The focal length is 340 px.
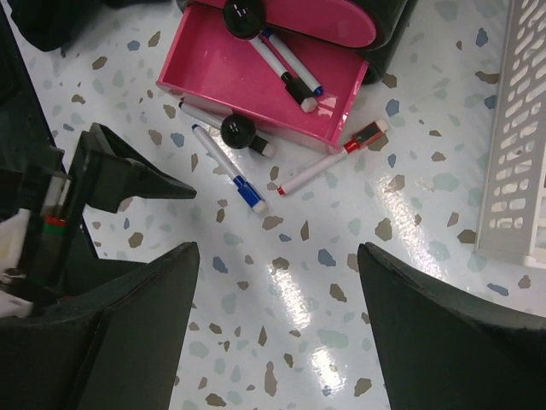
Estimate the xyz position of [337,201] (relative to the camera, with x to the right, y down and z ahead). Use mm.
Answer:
(52, -8, 302)

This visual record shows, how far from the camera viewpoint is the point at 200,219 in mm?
332

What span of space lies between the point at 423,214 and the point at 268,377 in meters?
0.202

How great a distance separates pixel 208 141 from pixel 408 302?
27.4 cm

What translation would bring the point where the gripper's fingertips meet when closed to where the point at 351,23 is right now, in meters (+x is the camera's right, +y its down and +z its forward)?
(0.047, -0.138, 0.064)

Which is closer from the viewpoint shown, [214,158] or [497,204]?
[497,204]

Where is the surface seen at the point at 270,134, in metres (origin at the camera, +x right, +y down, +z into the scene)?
(-0.009, -0.072, 0.320)

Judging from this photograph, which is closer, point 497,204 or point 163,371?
point 163,371

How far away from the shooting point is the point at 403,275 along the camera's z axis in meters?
0.102

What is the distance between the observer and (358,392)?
0.289 meters

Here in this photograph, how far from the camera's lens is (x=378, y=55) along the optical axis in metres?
0.250

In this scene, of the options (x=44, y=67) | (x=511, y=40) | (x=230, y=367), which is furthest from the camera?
(x=44, y=67)

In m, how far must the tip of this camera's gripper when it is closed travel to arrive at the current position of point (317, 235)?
0.159

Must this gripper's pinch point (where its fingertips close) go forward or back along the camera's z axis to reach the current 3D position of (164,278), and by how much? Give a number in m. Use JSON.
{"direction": "back", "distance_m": 0.042}

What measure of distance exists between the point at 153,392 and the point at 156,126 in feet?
0.988

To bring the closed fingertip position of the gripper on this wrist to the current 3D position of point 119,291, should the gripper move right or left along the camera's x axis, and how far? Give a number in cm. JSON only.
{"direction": "left", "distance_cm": 4.1}

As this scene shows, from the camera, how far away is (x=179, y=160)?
34.1cm

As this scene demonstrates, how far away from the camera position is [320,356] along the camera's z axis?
29.8 centimetres

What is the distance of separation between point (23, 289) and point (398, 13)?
232 mm

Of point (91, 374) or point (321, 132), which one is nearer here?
point (91, 374)

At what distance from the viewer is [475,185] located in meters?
0.276

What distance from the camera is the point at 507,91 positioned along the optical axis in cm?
25.9

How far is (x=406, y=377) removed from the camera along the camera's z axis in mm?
95

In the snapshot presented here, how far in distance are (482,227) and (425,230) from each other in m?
0.043

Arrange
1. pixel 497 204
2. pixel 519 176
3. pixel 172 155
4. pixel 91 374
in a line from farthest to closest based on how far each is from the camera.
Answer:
pixel 172 155 → pixel 497 204 → pixel 519 176 → pixel 91 374

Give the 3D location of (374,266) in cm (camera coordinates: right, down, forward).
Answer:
(3.6, 2.1, 12.7)
